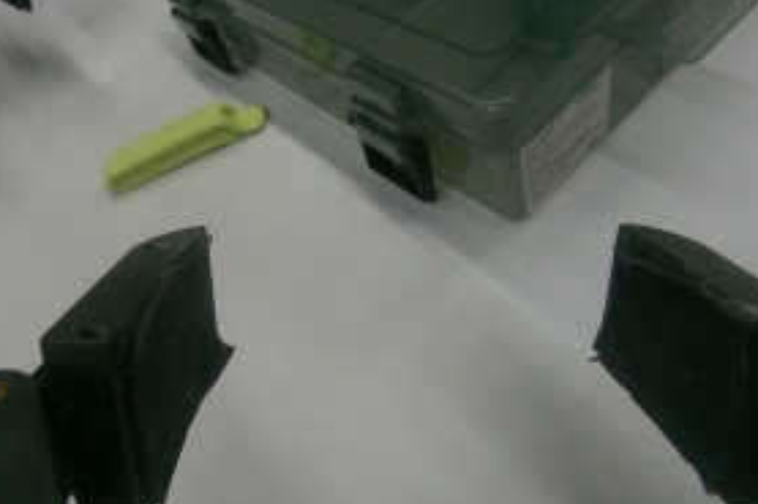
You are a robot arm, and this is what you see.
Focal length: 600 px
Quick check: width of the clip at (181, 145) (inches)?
The clip at (181, 145): about 0.6 inches.
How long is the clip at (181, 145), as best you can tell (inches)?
It's 2.5 inches long.
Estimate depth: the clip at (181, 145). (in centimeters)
Roughly 21.8 centimeters from the viewpoint.
